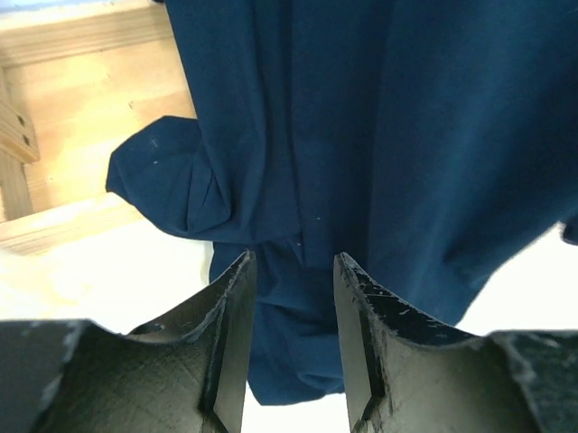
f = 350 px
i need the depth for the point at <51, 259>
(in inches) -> Roughly 13.5 inches.
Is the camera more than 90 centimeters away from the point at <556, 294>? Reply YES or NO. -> NO.
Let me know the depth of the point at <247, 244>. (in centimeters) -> Roughly 32.7 centimeters.
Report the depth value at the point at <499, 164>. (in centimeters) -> Roughly 18.4 centimeters.
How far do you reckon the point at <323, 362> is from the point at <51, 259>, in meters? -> Roughly 0.279 meters.
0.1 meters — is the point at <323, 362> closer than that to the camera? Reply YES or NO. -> NO.
